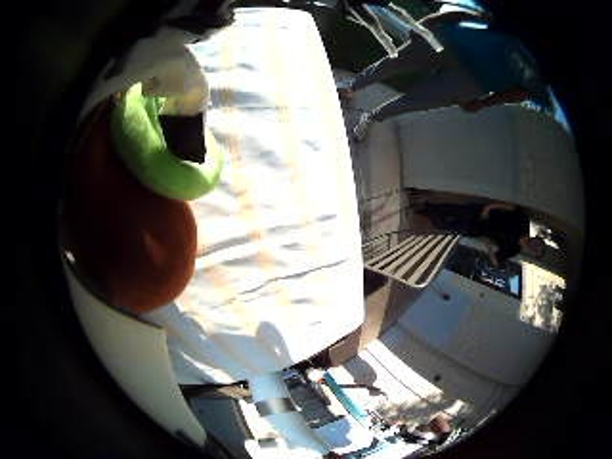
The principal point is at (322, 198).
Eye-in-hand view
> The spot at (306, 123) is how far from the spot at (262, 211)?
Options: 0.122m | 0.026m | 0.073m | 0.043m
0.122m
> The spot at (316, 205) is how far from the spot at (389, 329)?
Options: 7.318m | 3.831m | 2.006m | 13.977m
3.831m
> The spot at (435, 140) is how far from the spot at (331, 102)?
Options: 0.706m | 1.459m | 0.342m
1.459m
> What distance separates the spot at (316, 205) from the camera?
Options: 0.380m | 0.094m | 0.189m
0.189m
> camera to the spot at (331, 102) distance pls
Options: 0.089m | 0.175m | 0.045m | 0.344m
0.175m
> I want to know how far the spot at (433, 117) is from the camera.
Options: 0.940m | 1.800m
0.940m
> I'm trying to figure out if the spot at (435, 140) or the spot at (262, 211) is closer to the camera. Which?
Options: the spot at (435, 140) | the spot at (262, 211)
the spot at (262, 211)
